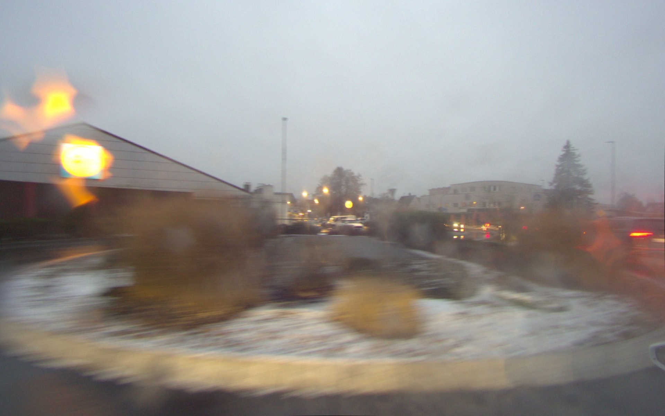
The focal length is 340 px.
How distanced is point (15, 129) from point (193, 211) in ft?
96.1

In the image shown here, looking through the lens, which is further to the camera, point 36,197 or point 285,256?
point 36,197

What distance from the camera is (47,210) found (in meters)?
18.7

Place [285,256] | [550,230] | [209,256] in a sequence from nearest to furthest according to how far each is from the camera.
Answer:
[209,256], [285,256], [550,230]

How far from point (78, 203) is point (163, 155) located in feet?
33.5

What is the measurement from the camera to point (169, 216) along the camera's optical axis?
14.4ft

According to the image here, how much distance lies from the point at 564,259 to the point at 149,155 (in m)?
29.1

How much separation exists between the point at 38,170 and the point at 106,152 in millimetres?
4349

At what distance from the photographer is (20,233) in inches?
629

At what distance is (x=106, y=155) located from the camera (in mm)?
26258

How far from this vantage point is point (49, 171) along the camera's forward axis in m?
24.8

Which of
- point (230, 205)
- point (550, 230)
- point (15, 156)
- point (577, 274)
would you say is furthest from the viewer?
point (15, 156)

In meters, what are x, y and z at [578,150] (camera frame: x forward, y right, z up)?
(56.45, 40.29, 9.55)

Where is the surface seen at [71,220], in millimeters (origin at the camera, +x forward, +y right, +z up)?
(18034, -13955, -521)

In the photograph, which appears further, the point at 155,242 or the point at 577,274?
the point at 577,274

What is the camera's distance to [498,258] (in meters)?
6.00

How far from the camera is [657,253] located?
11703 millimetres

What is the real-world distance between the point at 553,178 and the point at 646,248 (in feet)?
171

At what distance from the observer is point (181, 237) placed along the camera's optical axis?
4.22 metres

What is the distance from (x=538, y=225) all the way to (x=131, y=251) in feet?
24.4

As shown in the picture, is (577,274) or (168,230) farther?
(577,274)

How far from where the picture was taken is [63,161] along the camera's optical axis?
24924mm

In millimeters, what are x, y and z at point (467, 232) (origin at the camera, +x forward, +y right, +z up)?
(11908, 4608, -741)
